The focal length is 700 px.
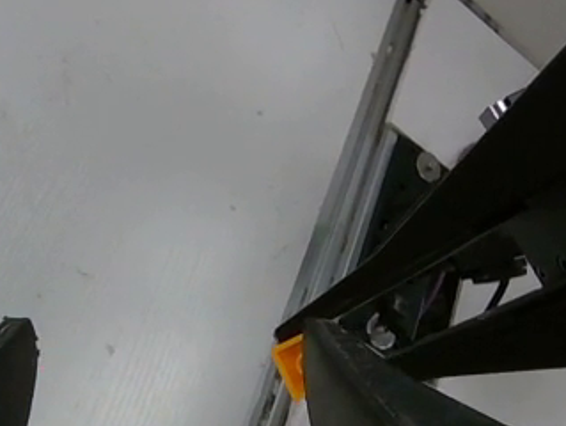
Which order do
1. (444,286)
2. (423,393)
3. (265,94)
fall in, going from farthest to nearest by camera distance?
(444,286), (265,94), (423,393)

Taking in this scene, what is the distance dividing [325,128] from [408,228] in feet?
1.468

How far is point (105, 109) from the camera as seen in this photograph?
494mm

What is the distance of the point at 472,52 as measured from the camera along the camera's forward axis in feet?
2.472

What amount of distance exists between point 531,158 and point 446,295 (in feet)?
1.688

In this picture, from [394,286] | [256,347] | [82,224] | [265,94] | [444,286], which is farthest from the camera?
[444,286]

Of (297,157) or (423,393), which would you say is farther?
(297,157)

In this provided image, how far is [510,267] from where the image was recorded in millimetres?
521

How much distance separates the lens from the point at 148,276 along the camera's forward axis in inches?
18.95

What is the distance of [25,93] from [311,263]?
257 mm

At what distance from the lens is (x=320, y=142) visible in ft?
1.996

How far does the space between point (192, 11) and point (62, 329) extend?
0.278 meters

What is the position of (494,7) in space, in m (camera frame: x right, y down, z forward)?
(0.216, -0.211, 0.767)

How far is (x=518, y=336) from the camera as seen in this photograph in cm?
16.3

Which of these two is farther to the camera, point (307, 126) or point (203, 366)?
point (307, 126)

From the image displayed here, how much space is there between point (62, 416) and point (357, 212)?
0.995ft

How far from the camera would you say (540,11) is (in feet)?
2.486

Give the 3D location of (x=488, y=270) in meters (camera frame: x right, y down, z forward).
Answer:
(0.147, 0.043, 0.521)

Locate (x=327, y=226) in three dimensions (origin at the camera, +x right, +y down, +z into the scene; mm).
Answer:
(36, 12, 590)

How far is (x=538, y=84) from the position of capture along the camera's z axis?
5.88 inches

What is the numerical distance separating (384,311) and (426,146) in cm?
17.4

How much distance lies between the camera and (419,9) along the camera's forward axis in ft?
2.417

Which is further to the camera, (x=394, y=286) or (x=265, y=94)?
(x=265, y=94)
